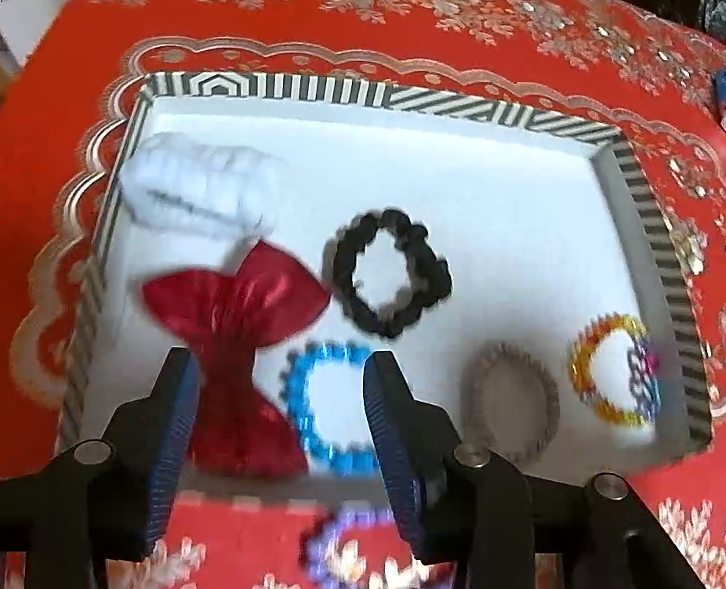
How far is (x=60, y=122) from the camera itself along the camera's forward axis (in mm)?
260

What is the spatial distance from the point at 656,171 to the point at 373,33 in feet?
0.889

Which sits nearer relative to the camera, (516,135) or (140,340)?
(140,340)

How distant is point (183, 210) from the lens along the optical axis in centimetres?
22.9

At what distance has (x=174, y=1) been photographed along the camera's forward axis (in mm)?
333

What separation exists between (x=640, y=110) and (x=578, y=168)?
0.519ft

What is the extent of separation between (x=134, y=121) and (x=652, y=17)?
27.58 inches

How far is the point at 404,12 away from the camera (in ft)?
1.235

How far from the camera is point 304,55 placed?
0.325m

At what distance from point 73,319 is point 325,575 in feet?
0.569

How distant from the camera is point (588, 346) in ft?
0.859

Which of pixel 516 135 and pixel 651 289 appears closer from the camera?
pixel 651 289

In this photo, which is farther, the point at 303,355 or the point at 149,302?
the point at 303,355

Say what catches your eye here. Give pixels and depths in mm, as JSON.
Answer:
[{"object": "tray", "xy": [364, 102], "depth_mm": 281}]

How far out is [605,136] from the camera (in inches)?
12.23

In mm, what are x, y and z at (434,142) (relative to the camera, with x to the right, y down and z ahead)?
(49, -98, 302)

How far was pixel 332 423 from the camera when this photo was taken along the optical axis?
0.218 meters

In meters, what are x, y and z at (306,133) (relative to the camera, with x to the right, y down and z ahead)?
(-0.033, -0.099, 0.285)
